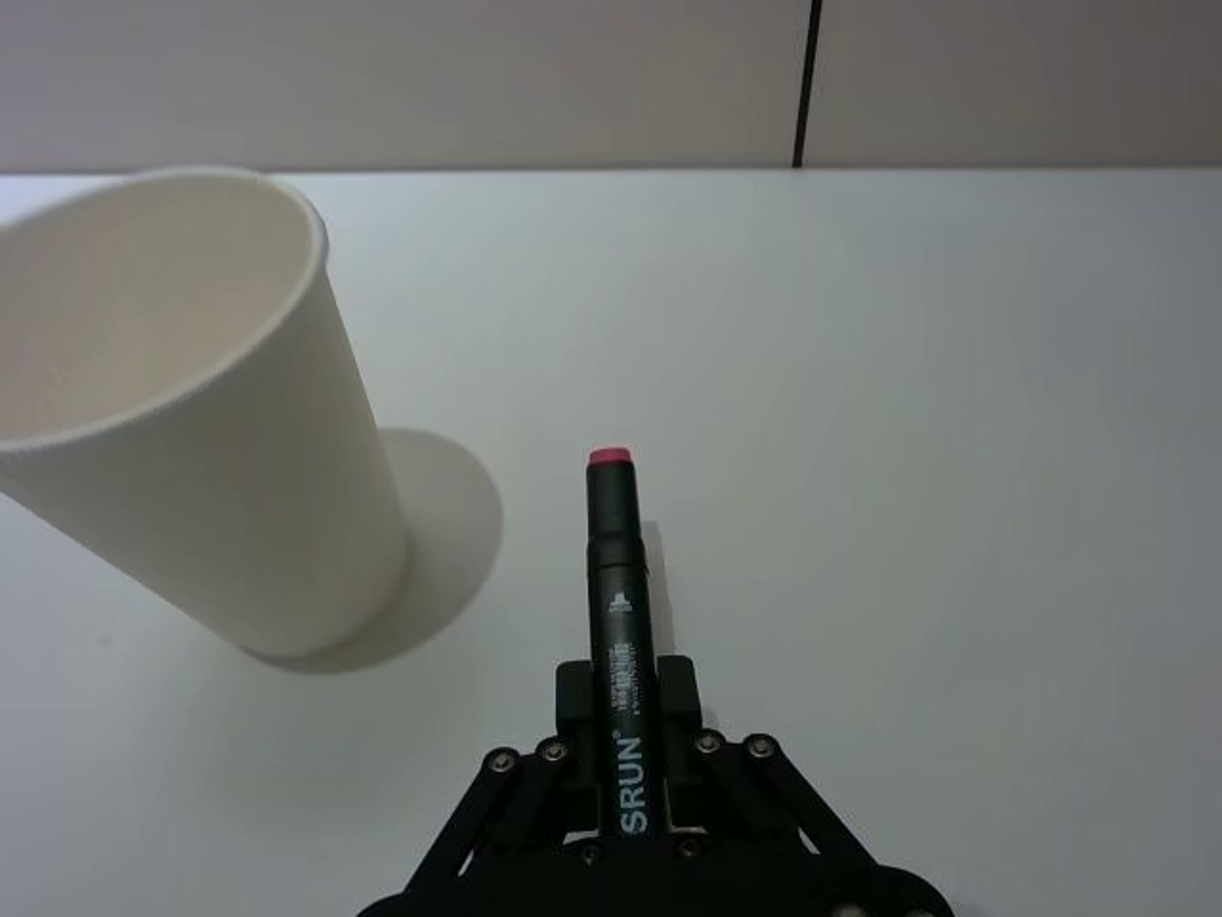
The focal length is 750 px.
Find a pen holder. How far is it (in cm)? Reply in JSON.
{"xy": [193, 402], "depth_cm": 14.5}
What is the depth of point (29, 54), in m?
0.383
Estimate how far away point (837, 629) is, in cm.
22.8
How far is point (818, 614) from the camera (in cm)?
23.1
